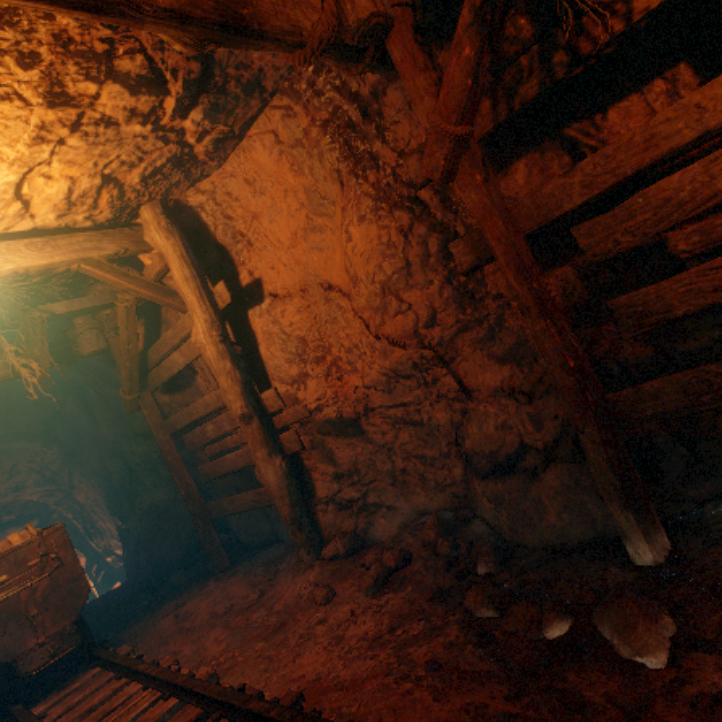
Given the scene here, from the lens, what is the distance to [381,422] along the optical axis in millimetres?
5486

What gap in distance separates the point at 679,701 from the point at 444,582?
2.12m

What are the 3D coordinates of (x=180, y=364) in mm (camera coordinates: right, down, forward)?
(-2316, 20, 6989)

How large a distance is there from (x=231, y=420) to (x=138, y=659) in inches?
100

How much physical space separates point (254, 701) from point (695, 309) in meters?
3.42

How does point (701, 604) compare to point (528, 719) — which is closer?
point (528, 719)

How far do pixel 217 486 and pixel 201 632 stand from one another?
9.83 feet

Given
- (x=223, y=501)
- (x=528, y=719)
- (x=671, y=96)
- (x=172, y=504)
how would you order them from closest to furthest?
(x=528, y=719) < (x=671, y=96) < (x=223, y=501) < (x=172, y=504)

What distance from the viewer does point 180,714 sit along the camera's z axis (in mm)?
3766

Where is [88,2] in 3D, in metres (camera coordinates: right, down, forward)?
(-1.10, -1.47, 2.15)

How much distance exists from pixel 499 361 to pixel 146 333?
18.6 feet

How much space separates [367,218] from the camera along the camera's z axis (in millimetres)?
4567

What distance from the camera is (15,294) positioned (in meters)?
6.65

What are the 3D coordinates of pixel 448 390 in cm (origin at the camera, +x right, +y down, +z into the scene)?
(80, 25, 461)

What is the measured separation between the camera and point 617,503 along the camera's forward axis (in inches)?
121

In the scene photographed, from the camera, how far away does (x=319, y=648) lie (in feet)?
13.5

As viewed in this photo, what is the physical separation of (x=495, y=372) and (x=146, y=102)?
137 inches

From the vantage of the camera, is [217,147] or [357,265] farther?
[217,147]

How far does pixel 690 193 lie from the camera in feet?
8.17

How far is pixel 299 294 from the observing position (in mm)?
5701

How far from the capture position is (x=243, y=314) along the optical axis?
243 inches

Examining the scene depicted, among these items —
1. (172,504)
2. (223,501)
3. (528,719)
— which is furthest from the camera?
(172,504)

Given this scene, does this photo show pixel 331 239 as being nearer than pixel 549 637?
No
